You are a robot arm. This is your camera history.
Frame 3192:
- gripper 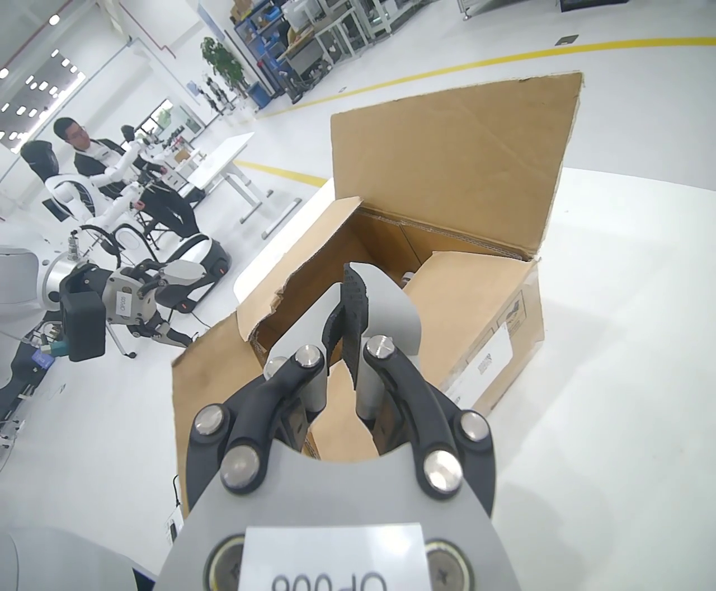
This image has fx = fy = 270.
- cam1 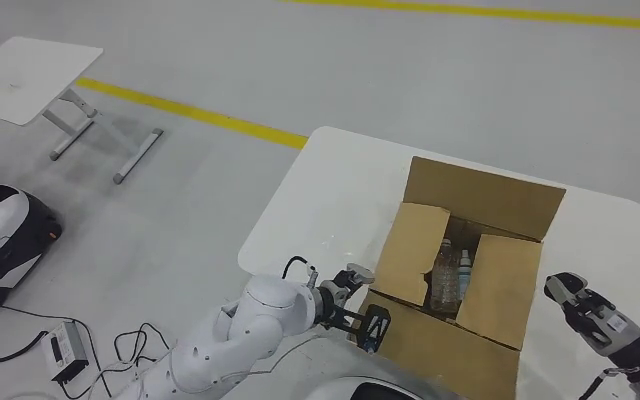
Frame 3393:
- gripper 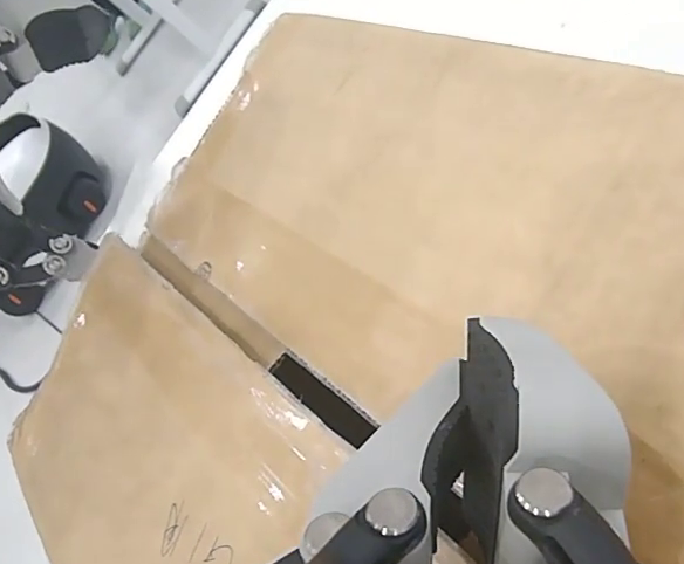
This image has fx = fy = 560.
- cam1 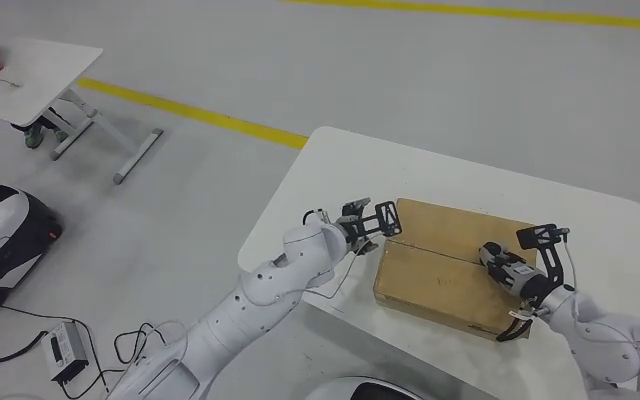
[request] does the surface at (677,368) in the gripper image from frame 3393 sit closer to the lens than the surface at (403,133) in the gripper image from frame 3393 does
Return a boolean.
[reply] true
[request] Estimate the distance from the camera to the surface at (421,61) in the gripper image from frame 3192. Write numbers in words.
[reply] two hundred sixty-five centimetres
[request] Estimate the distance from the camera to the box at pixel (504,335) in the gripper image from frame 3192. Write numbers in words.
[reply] twenty-two centimetres
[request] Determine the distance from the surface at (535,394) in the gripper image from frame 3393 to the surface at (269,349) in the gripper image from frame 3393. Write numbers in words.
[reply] eleven centimetres
